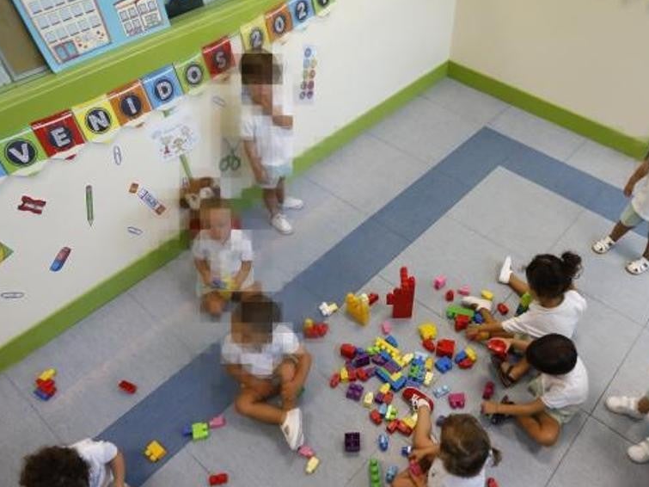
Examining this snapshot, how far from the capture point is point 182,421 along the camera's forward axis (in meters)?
2.76

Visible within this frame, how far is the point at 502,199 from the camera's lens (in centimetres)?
371

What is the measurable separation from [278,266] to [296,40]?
4.52 ft

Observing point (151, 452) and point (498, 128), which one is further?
point (498, 128)

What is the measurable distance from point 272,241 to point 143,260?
30.9 inches

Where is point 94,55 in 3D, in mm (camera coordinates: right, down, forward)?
(-1011, -839, 2534)

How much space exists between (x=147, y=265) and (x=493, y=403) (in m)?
2.18

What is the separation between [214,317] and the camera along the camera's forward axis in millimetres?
3170

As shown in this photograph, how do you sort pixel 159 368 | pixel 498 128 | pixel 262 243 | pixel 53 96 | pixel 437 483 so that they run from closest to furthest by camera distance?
pixel 437 483
pixel 53 96
pixel 159 368
pixel 262 243
pixel 498 128

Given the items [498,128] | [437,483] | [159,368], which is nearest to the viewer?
[437,483]

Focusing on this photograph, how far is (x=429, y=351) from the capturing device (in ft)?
9.55

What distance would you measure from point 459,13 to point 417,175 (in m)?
1.56

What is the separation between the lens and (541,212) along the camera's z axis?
361cm

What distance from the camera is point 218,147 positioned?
329 centimetres

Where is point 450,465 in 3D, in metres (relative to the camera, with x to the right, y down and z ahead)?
(0.47, 0.83, 1.94)

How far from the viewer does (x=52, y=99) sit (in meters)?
2.44

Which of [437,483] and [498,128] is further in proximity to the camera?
[498,128]

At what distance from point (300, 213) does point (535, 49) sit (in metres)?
2.27

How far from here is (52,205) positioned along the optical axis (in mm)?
2746

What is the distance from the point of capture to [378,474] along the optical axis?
2444mm

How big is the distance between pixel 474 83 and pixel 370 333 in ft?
9.02

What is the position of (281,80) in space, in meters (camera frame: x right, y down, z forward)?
(-0.24, -0.96, 3.23)
